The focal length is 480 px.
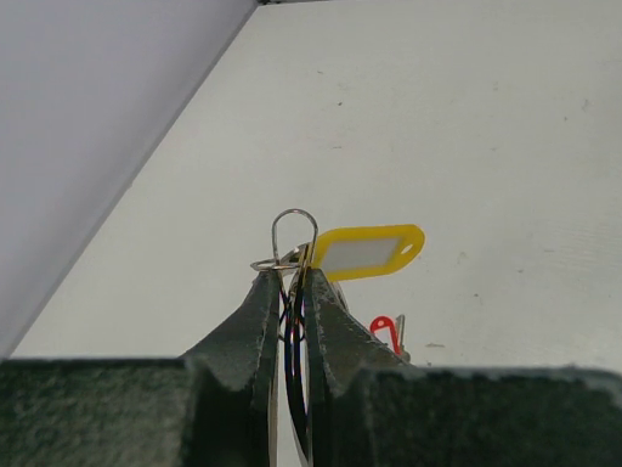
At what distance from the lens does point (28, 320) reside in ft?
1.990

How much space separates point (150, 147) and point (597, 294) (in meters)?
0.596

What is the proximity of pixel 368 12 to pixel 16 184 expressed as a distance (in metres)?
0.534

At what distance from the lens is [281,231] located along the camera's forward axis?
20.79 inches

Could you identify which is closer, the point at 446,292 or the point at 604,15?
the point at 446,292

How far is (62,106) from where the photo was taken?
59.4cm

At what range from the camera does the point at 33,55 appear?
55.1 centimetres

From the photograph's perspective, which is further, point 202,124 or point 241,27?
point 241,27

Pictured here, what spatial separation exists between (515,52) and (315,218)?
0.304 m

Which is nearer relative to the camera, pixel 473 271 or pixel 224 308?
pixel 473 271

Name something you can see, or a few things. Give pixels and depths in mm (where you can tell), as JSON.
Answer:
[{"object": "yellow tag", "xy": [365, 253], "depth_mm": 157}, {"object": "thin silver keyring", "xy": [277, 264]}]

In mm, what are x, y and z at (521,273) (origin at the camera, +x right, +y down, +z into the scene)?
(180, 34, 412)

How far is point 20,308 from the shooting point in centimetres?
60.0

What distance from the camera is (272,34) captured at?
0.754 meters

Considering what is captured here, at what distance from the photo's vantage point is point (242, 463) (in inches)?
2.58

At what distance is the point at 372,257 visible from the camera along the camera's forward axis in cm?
16.1

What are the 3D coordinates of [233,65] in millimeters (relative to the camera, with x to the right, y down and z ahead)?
(-123, -267, 744)

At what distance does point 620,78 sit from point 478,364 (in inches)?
13.09
